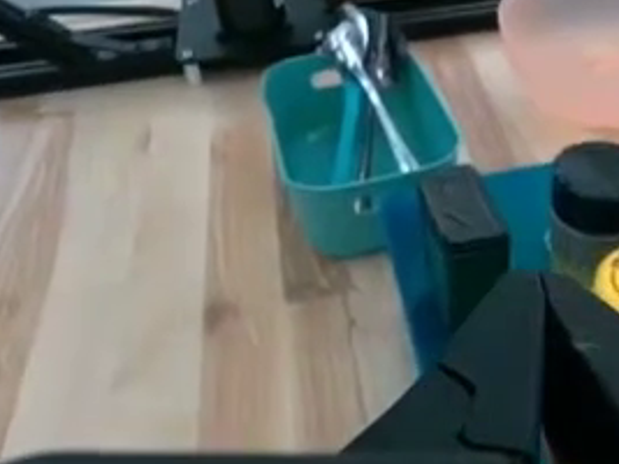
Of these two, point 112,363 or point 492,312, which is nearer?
point 492,312

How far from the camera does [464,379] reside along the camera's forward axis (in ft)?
0.232

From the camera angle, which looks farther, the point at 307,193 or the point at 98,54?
the point at 98,54

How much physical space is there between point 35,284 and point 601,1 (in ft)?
1.457

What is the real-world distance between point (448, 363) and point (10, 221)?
19.51 inches

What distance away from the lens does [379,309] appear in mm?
413

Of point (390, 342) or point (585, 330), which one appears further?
point (390, 342)

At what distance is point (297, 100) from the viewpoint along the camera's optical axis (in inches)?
20.81

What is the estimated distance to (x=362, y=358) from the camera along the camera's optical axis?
39.0 cm

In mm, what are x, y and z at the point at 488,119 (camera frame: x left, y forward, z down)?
(-131, 540, -83)

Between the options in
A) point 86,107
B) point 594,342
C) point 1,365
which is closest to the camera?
point 594,342

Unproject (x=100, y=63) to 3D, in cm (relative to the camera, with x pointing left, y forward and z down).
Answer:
(16.4, 65.0, -13.7)

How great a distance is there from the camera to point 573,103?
0.503 m

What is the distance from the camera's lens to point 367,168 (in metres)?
0.475

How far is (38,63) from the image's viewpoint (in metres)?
0.662

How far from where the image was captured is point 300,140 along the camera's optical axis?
0.538 meters

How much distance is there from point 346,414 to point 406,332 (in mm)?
56

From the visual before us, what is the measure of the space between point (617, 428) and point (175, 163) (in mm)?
509

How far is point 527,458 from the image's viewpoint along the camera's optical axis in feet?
0.192

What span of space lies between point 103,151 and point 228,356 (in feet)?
0.767

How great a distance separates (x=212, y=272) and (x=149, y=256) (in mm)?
44

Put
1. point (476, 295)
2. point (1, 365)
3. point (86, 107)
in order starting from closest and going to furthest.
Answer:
point (476, 295) → point (1, 365) → point (86, 107)

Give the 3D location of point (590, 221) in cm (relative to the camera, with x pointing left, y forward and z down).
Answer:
(-11.8, 30.3, -0.4)
